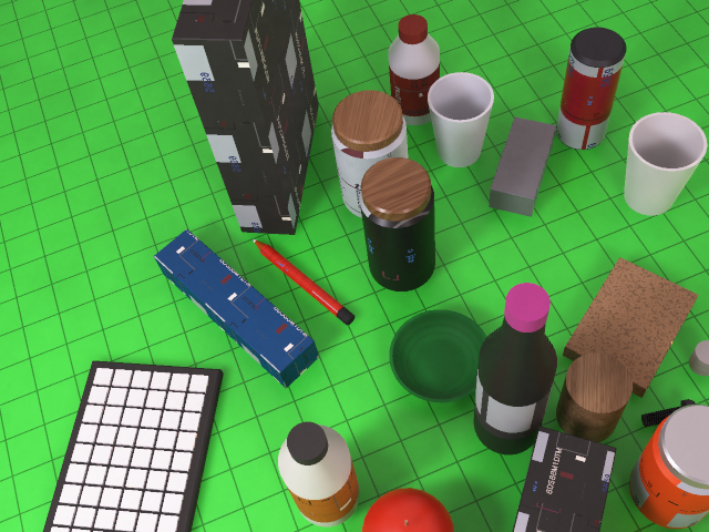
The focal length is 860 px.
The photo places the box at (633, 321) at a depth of 80 centimetres.
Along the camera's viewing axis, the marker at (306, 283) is 87 centimetres out.
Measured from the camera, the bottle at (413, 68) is 90 centimetres away.
